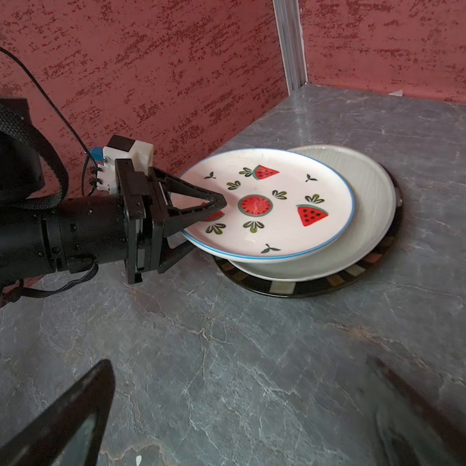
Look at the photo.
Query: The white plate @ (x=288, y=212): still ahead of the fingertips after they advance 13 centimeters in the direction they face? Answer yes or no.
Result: Yes.
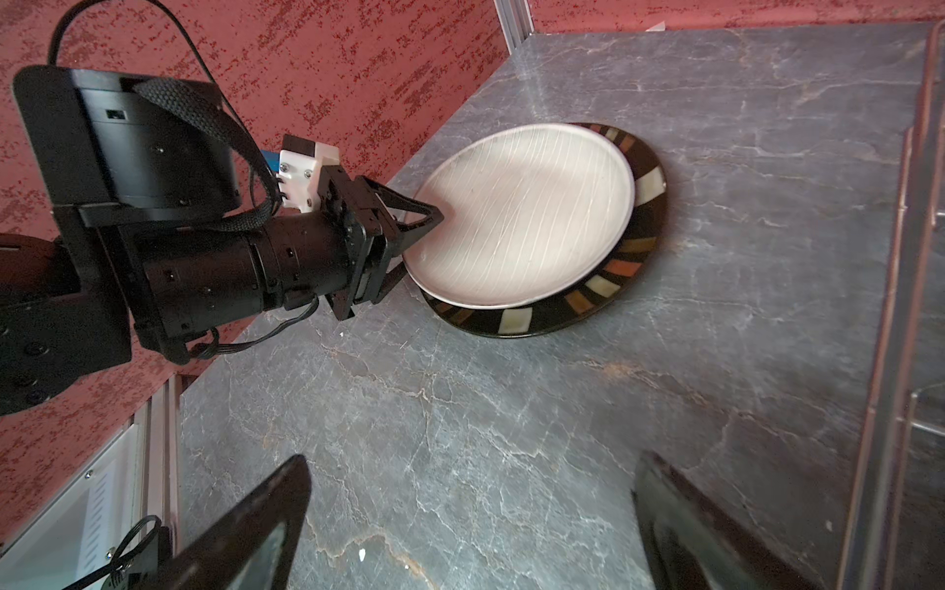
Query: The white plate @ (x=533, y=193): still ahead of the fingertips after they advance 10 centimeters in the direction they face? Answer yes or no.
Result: Yes.
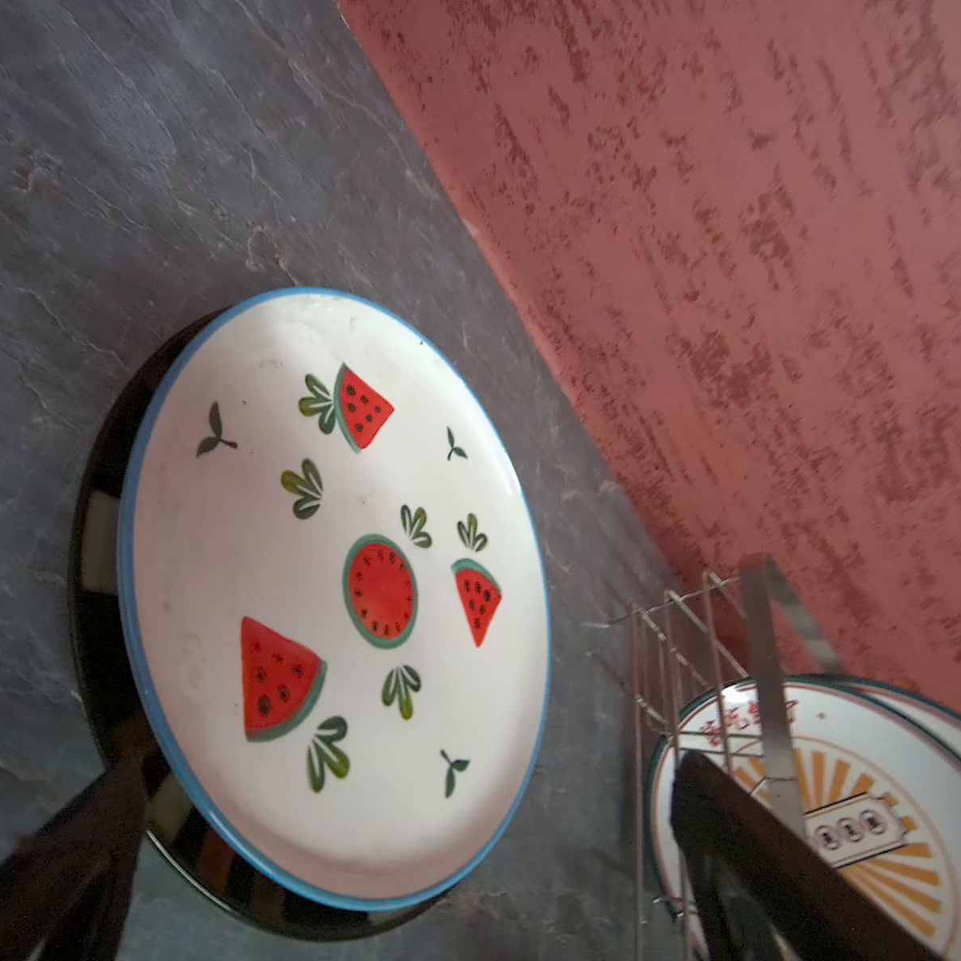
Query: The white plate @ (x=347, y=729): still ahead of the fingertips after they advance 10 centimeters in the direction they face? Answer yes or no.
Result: No.
